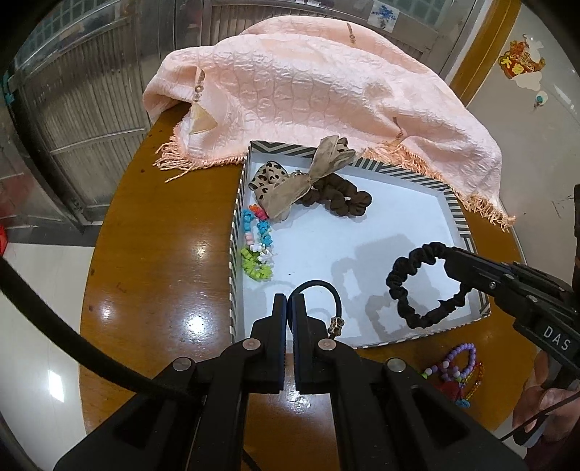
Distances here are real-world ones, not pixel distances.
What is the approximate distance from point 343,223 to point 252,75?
24.2 centimetres

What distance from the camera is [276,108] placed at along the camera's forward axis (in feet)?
0.97

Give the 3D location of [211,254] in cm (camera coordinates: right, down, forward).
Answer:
(-7.9, 1.1, 21.3)

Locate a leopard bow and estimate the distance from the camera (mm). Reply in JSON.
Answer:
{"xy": [279, 184], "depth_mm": 221}

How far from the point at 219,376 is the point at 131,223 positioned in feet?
0.75

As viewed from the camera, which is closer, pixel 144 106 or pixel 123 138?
pixel 144 106

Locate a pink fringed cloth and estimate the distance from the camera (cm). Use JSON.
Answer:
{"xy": [307, 94], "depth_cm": 27.5}

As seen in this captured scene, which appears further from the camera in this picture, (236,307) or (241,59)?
(241,59)

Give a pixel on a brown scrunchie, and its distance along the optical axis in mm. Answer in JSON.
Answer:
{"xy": [337, 197], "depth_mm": 241}

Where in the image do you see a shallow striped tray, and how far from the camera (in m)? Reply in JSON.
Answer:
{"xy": [457, 211], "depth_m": 0.284}

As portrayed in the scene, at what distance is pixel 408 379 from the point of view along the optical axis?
5.6cm

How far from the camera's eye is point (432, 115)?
0.29 meters

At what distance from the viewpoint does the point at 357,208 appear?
0.806 ft

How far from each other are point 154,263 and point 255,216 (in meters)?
0.12

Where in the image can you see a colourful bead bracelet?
(257, 246)

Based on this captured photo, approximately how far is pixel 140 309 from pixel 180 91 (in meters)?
0.27

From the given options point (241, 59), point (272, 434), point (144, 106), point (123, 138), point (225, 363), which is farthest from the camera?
point (123, 138)

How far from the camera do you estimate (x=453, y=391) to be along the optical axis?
15.6 centimetres

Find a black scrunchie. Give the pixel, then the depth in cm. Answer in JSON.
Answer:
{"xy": [417, 286], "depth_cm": 23.8}

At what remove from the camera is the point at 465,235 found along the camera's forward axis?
0.27 m

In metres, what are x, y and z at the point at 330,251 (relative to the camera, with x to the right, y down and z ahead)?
(0.043, 0.009, 0.235)

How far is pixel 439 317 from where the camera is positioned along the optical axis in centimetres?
12.9

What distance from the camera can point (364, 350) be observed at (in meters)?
0.20
